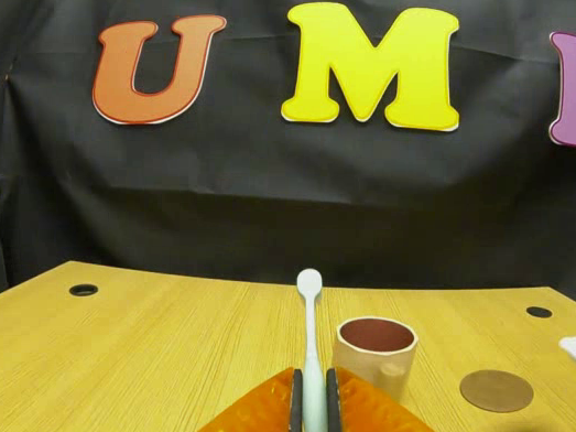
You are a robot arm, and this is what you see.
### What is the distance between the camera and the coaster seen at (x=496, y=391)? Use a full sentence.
By my estimate, the coaster seen at (x=496, y=391) is 11 in from the camera.

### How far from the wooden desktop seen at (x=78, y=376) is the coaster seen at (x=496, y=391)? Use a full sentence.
In the real scene, the coaster seen at (x=496, y=391) and the wooden desktop seen at (x=78, y=376) are separated by 18 in, point to point.

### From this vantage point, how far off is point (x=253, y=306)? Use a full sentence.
The distance between the lens and point (x=253, y=306) is 21 in.

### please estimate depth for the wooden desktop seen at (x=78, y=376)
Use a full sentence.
The camera sees the wooden desktop seen at (x=78, y=376) at a depth of 11 in.

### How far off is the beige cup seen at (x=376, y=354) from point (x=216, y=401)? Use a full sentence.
Point (x=216, y=401) and the beige cup seen at (x=376, y=354) sit about 7 in from each other.

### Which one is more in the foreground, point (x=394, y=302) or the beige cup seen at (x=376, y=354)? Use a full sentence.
Between point (x=394, y=302) and the beige cup seen at (x=376, y=354), the one closer to the camera is the beige cup seen at (x=376, y=354).

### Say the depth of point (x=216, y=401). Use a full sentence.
Point (x=216, y=401) lies at roughly 11 in from the camera.

